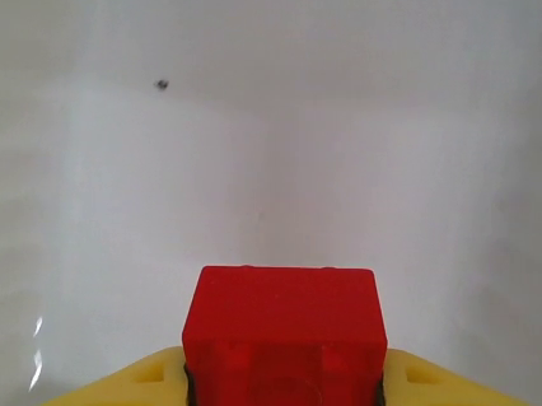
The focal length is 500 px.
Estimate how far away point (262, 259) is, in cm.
15.8
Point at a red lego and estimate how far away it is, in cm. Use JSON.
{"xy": [286, 344], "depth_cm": 7.6}
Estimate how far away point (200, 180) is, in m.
0.154
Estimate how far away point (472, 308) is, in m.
0.154
